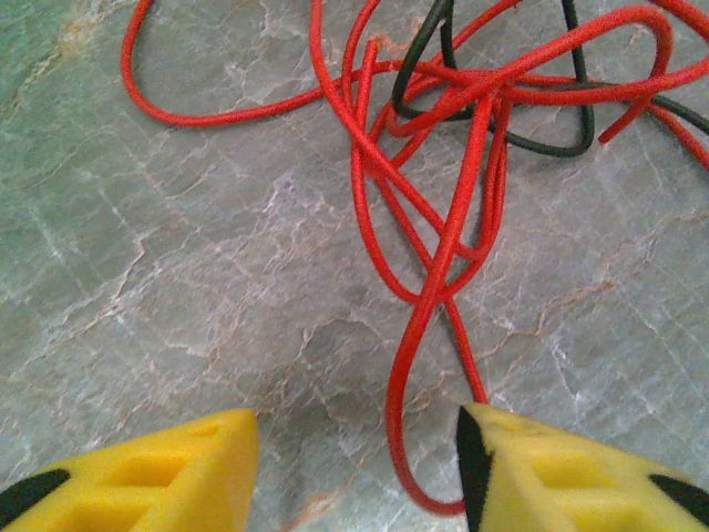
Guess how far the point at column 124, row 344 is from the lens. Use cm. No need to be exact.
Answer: The point at column 124, row 344 sits about 13 cm away.
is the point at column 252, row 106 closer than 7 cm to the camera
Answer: nope
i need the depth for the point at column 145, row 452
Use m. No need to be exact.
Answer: It's about 0.07 m away.
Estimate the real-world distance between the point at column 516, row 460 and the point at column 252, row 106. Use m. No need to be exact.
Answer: My estimate is 0.13 m.
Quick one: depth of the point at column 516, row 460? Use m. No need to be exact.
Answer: Estimated at 0.07 m.
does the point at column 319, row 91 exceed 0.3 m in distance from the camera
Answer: nope
